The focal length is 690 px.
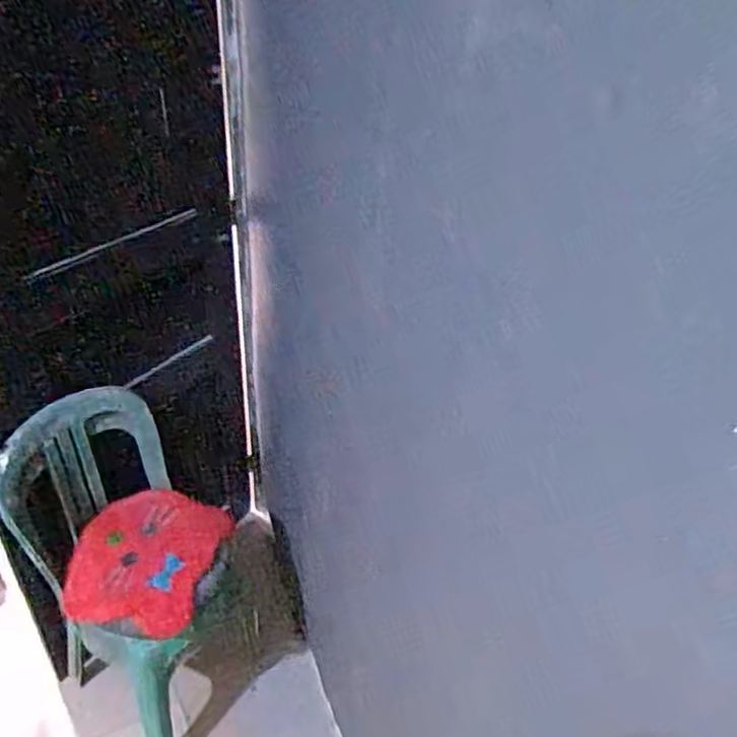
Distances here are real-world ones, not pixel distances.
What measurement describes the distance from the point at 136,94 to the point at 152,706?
1.637m

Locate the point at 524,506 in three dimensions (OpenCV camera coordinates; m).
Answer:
(0.472, 0.417, 2.087)

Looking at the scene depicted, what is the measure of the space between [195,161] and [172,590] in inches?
45.39

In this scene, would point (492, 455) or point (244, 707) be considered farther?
point (492, 455)

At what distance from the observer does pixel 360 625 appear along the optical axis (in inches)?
80.25

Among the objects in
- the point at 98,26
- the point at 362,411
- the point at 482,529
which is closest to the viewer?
the point at 98,26

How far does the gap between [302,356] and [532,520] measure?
0.931 metres

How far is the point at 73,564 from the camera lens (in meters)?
1.629

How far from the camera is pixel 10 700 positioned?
1944mm

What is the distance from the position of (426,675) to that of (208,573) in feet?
2.384

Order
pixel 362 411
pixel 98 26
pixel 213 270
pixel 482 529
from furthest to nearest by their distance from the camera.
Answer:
pixel 362 411, pixel 482 529, pixel 213 270, pixel 98 26

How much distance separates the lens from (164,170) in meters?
1.895

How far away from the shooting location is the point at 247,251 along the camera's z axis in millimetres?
2074

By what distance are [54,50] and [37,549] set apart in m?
1.140

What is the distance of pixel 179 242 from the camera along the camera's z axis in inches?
70.33

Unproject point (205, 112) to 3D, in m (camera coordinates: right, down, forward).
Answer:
(-0.438, -0.689, 1.852)

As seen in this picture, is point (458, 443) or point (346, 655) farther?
point (458, 443)

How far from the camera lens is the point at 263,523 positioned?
8.334 feet

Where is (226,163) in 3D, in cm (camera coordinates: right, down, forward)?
(-39.8, -57.5, 193.8)

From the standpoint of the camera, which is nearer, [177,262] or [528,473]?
[177,262]

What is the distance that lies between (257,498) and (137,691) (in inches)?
34.69

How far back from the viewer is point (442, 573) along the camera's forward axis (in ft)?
6.771

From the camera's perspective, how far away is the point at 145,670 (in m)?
1.985
